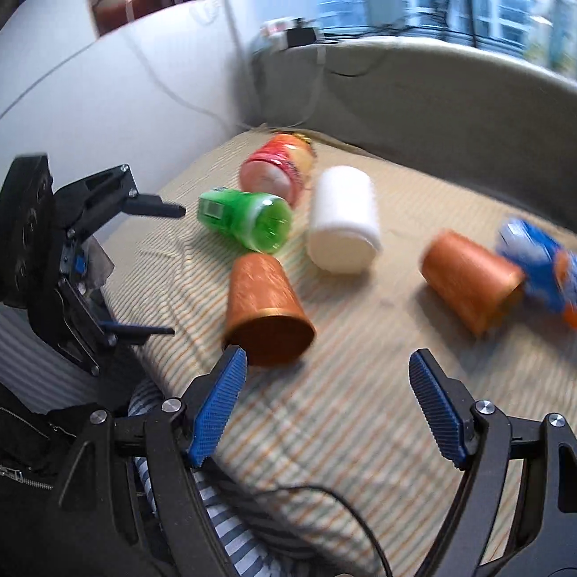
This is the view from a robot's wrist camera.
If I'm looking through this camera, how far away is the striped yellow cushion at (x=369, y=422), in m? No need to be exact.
0.18 meters

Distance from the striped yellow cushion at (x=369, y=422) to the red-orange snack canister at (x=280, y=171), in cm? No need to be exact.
28 centimeters

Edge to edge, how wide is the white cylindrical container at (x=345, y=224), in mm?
64 millimeters

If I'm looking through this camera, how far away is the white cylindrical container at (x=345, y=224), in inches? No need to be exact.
9 inches

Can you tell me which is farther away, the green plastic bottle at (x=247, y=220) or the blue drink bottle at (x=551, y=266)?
the green plastic bottle

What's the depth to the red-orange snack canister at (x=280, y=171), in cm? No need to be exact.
30 centimeters

